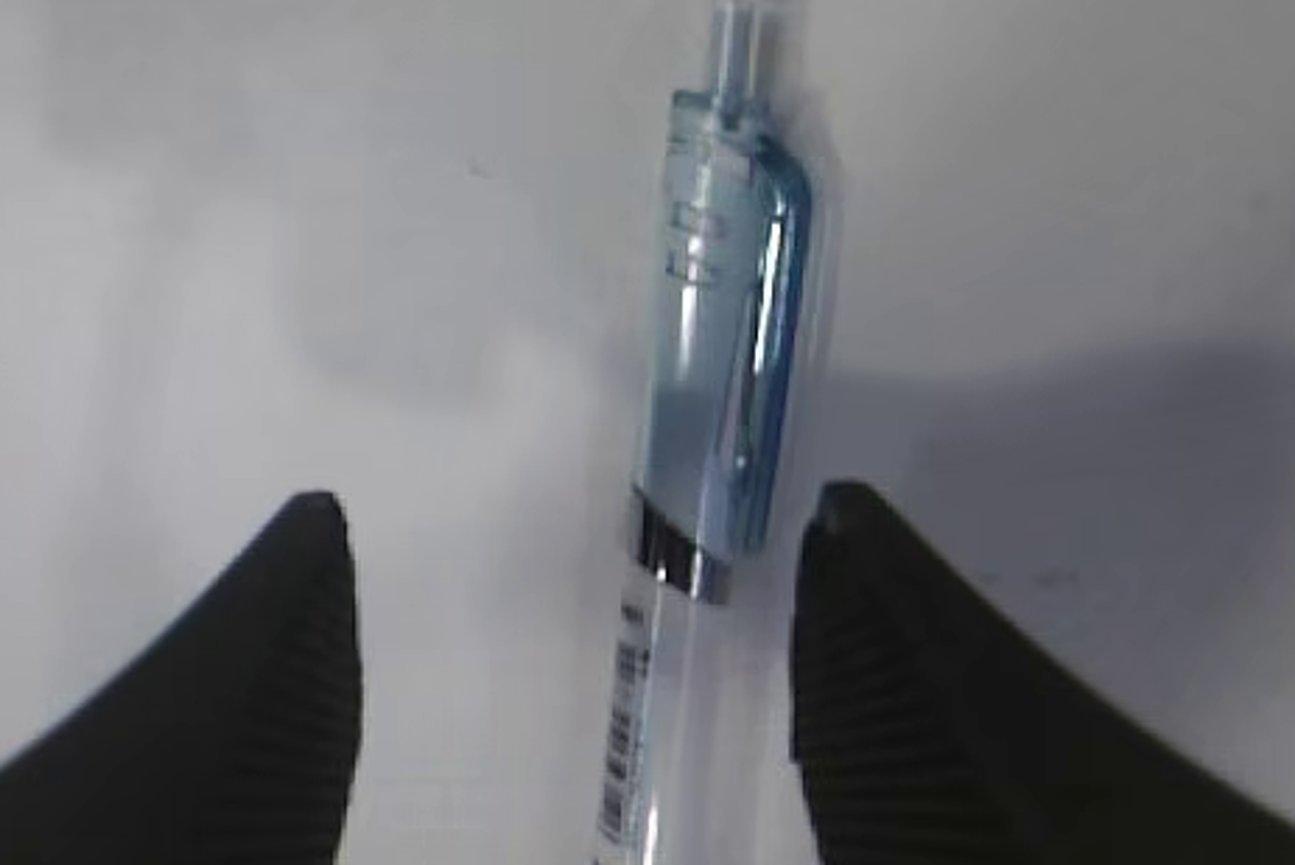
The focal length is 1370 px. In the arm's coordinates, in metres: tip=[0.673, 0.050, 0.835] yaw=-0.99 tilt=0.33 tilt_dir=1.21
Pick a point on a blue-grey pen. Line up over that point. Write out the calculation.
Blue-grey pen: pixel (734, 214)
Where the gripper would land: (619, 418)
Gap right in the picture ≈ 0.012 m
Gap up in the picture ≈ 0.024 m
Picture right, in the arm's axes = (cos(yaw), sin(yaw)) = (cos(-0.99), sin(-0.99)) = (0.549, -0.836)
Picture up, in the arm's axes = (-sin(yaw), cos(yaw)) = (0.836, 0.549)
Move = gap right × picture right + gap up × picture up = 0.012 × (0.549, -0.836) + 0.024 × (0.836, 0.549) = (0.027, 0.003) m
Goal = tip + move = (0.673, 0.050) + (0.027, 0.003) = (0.700, 0.053) m
Length of the move = √(0.027² + 0.003²) = 0.027 m
Already lined up (within 0.02 m)? 0.027 ≥ 0.02, so no
